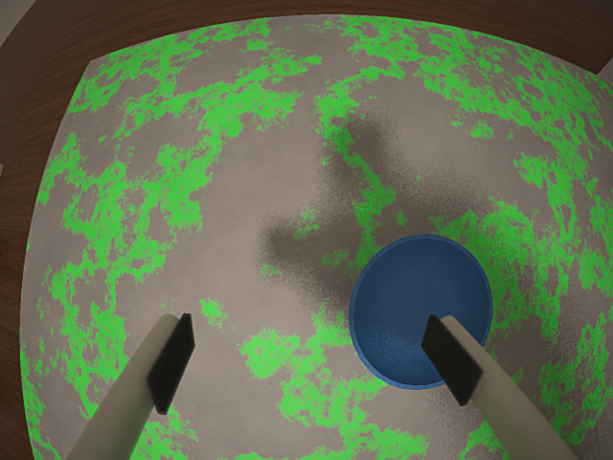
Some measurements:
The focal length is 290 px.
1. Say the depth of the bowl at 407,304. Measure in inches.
~6.9 inches.
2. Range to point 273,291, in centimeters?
~18.8 centimeters.
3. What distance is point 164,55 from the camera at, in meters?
~0.254 meters.
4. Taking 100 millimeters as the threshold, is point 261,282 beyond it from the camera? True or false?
True.
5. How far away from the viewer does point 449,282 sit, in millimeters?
~176 millimeters.
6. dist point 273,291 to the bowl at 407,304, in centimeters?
~8.9 centimeters.
